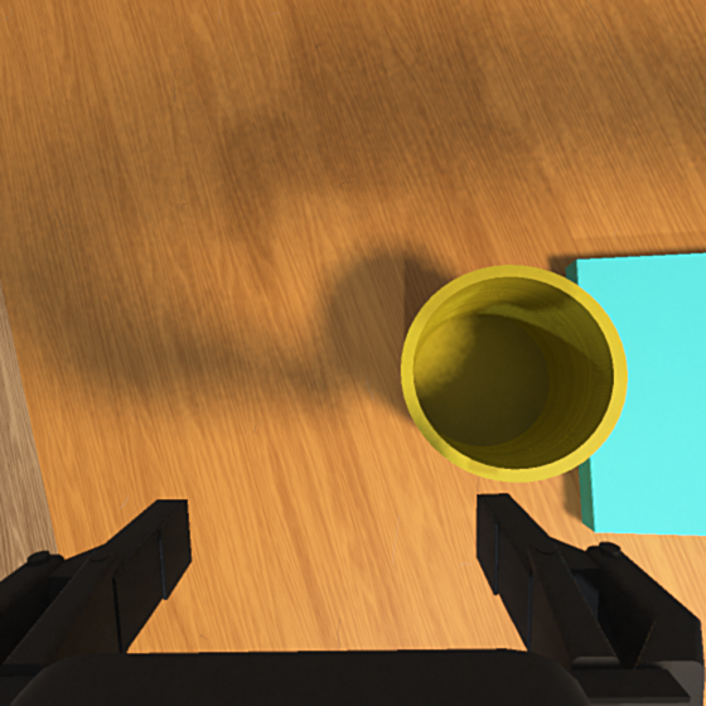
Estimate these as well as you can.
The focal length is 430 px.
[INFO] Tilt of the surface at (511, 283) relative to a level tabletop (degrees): 89 deg
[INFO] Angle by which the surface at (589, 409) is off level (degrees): 90 deg
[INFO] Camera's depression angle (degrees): 80 deg
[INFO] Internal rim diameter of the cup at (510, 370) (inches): 3.0 inches
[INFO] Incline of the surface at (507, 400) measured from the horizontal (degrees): 0 deg
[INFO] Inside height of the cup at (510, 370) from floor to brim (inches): 3.0 inches
